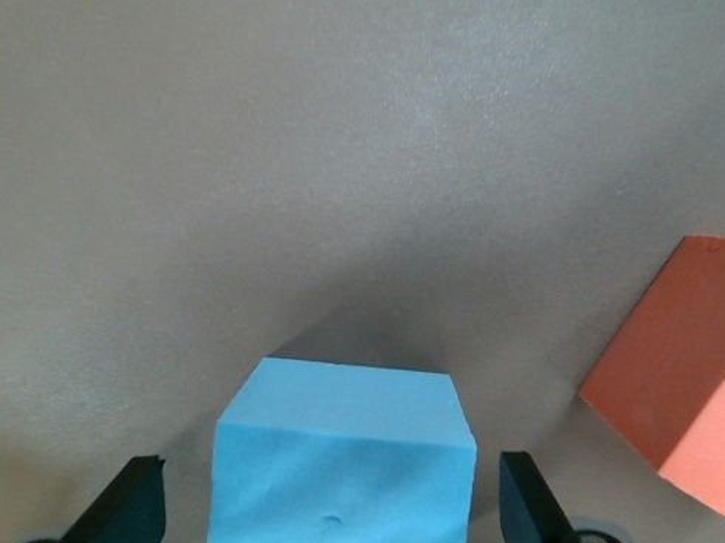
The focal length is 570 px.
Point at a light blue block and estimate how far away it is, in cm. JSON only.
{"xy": [344, 464], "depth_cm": 12.7}
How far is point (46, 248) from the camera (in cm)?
18.6
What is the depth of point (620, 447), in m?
0.186
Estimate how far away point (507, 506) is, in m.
0.142
